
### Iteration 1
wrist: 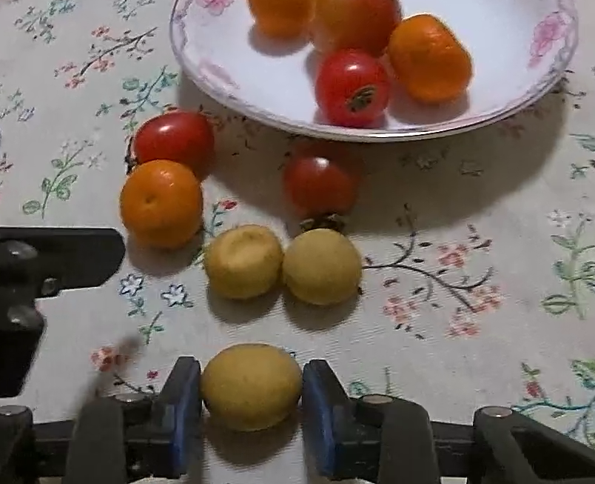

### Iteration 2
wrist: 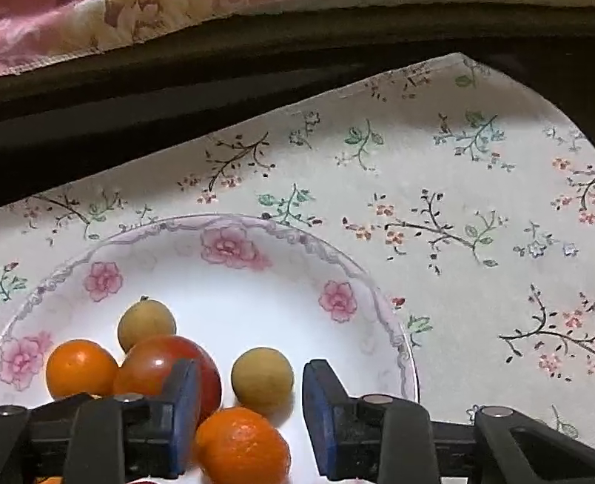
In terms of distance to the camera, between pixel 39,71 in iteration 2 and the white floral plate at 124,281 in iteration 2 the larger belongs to pixel 39,71 in iteration 2.
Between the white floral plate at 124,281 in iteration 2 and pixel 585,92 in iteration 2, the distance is 34.1 centimeters.
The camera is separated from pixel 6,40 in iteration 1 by 30.5 centimeters.
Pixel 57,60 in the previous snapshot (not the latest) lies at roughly 28.6 centimeters from the camera.
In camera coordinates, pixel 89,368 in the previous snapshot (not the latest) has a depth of 18.7 centimeters.
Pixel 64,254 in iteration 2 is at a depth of 30.2 centimeters.
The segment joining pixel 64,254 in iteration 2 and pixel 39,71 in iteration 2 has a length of 12.6 centimeters.
